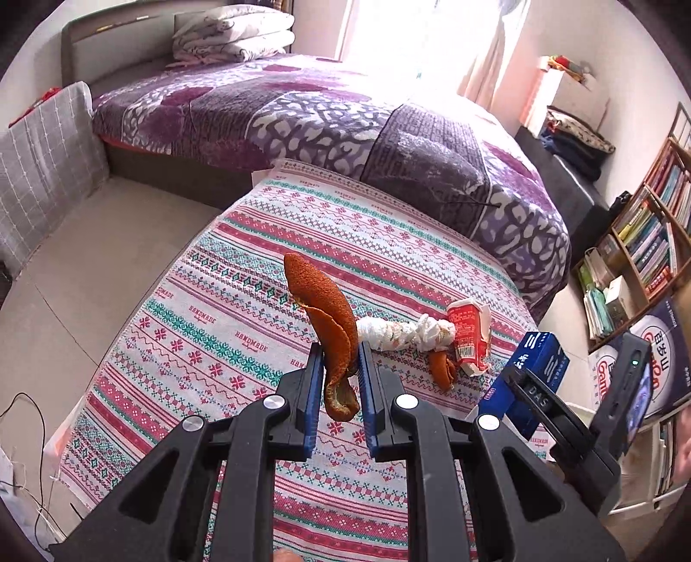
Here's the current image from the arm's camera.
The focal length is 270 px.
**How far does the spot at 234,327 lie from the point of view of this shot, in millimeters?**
Approximately 285 millimeters.

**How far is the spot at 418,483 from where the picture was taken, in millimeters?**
The camera is 46 millimeters from the spot at 418,483.

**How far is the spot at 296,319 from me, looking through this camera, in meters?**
That's 0.309 meters.

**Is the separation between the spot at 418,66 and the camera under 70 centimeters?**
No.

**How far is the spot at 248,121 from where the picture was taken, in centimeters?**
Somewhere near 49.2 centimeters.

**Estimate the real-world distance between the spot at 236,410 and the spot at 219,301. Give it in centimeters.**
13.2 centimeters or so.

